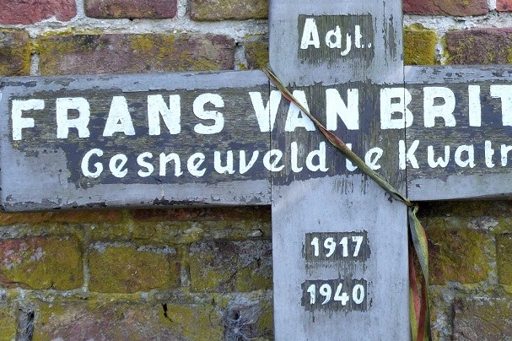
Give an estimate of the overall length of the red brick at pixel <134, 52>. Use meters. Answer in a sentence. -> The real-world length of the red brick at pixel <134, 52> comes to approximately 0.186 m.
